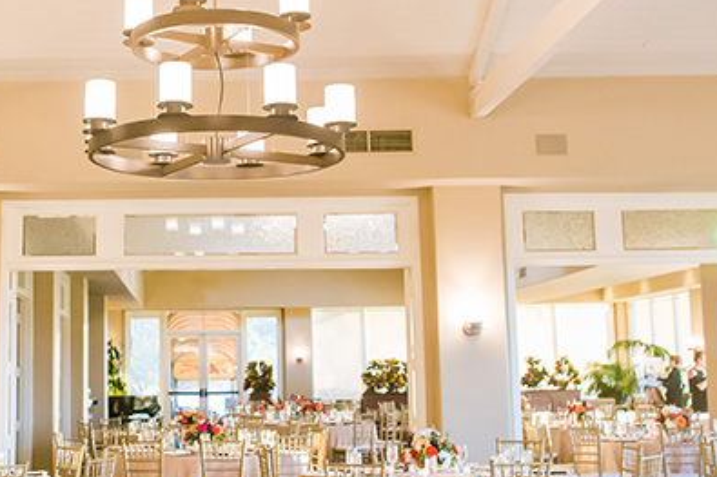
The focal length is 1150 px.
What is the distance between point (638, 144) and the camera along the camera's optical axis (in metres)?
12.1

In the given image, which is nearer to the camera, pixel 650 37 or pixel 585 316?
pixel 650 37

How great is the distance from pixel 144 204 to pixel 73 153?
3.29ft

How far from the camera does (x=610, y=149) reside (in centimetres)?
1208

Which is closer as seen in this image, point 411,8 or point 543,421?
point 411,8

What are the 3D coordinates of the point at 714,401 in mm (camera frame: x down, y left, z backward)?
(2277, -4939, -17174)

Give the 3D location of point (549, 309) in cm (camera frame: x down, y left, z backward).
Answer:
(154, -415, -2645)

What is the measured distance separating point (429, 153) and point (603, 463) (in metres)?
3.59

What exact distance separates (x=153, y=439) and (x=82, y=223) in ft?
8.06

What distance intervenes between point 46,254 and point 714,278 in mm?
9676

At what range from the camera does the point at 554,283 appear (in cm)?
2224

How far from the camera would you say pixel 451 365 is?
11864 millimetres

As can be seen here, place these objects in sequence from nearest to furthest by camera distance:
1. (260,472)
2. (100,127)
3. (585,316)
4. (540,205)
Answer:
1. (100,127)
2. (260,472)
3. (540,205)
4. (585,316)

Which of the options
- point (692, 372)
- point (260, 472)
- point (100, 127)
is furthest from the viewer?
point (692, 372)

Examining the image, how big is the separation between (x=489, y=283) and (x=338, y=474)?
15.8 ft

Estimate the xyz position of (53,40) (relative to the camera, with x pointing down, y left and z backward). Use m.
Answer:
(-1.94, 2.98, -10.95)

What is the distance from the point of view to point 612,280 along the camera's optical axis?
69.9 feet

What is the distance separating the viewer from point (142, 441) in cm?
1168

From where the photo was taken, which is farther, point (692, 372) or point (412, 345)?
point (692, 372)

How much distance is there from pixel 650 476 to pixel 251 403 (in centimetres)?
1186

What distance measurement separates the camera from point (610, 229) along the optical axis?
1277 centimetres

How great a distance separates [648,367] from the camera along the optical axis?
77.4 feet

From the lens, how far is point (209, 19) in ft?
17.4
